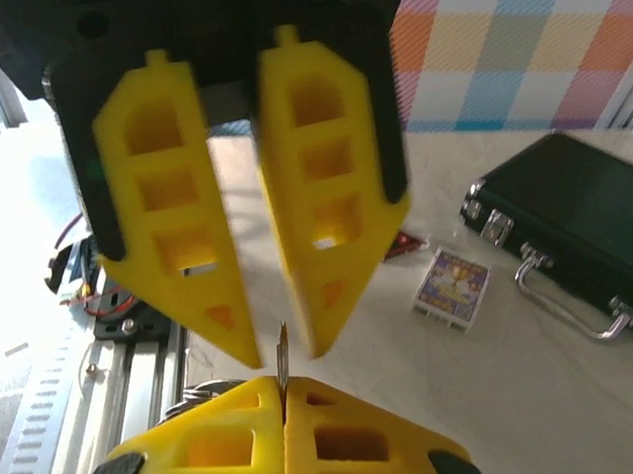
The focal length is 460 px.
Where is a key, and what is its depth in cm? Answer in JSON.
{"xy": [406, 244], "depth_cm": 52.5}
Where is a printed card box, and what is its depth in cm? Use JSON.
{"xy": [453, 284], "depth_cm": 46.6}
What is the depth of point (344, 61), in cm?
9.2
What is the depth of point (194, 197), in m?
0.092
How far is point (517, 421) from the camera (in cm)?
38.3
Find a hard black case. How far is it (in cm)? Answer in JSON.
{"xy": [560, 215], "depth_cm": 47.8}
